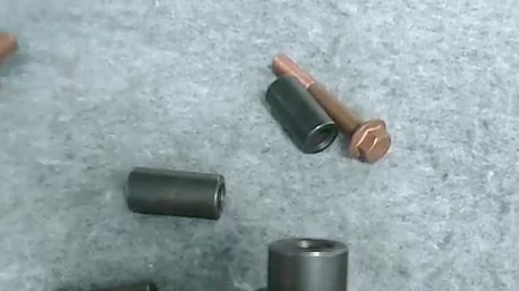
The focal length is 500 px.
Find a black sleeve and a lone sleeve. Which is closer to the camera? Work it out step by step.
Black sleeve: pixel (307, 271), depth ≈ 11.5 cm
Lone sleeve: pixel (176, 192), depth ≈ 18.3 cm
Comparison: 11.5 < 18.3
Answer: black sleeve
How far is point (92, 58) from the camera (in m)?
0.236
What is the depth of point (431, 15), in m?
0.280
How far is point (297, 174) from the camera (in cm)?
21.0
